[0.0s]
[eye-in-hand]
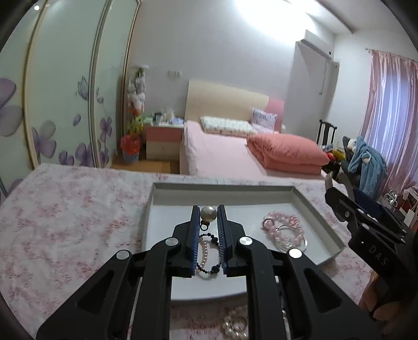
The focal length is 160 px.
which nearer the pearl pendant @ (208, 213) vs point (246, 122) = pearl pendant @ (208, 213)
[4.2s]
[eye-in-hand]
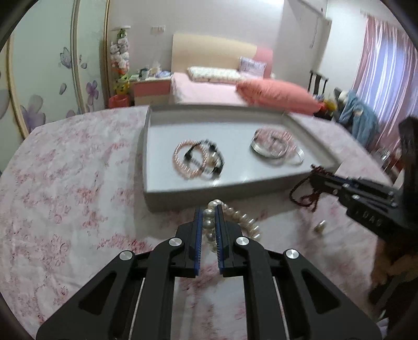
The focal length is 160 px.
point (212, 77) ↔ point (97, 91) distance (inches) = 52.2
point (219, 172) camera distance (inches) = 8.3
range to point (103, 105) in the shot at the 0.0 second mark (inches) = 50.4
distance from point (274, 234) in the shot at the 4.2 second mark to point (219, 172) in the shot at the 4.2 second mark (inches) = 4.1
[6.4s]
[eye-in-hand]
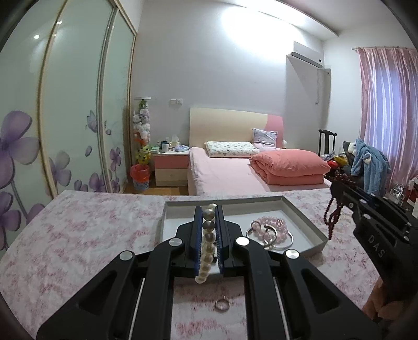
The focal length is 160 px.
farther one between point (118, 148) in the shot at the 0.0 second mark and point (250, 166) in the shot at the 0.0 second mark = point (118, 148) in the shot at the 0.0 second mark
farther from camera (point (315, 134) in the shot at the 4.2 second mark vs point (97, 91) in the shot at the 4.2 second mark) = point (97, 91) in the shot at the 4.2 second mark
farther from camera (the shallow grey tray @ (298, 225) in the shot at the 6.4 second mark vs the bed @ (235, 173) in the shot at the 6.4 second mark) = bed
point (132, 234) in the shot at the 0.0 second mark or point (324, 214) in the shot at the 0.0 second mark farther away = point (324, 214) in the shot at the 0.0 second mark
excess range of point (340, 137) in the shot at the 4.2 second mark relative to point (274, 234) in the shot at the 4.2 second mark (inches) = 10.1
